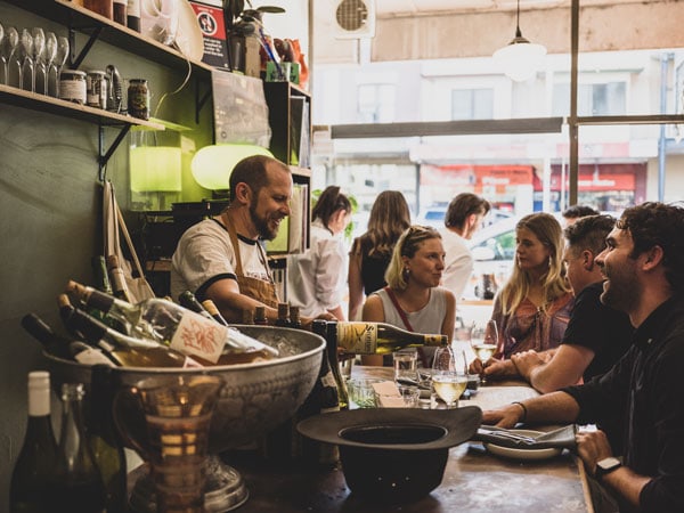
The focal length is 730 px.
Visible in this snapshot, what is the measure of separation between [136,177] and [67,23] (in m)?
0.78

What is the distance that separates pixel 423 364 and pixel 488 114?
24.3 ft

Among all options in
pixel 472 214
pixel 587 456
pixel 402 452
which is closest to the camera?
pixel 402 452

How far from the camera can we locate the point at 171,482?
3.30 feet

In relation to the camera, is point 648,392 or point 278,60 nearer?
point 648,392

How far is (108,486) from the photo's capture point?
1.16 meters

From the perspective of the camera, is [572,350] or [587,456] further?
[572,350]

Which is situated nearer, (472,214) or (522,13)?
(472,214)

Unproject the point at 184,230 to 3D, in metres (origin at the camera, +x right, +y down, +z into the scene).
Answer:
(-0.68, -0.11, 3.17)

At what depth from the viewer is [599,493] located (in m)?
2.23

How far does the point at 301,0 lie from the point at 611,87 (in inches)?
104

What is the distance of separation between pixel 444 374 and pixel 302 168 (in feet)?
8.42

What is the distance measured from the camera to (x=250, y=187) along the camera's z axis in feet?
9.84

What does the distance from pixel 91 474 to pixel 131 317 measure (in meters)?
0.28

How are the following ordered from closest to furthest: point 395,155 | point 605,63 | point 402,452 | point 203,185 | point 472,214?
point 402,452 < point 203,185 < point 472,214 < point 605,63 < point 395,155

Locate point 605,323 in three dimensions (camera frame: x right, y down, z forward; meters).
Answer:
(0.93, 0.23, 2.58)

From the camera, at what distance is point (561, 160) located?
6.28 metres

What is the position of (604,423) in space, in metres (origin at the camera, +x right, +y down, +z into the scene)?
(0.80, 0.51, 2.24)

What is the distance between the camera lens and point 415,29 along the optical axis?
6.79m

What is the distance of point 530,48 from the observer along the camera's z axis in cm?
521

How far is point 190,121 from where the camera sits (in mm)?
3793

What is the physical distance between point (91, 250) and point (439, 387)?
1.62 metres

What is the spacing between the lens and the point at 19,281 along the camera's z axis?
257 centimetres
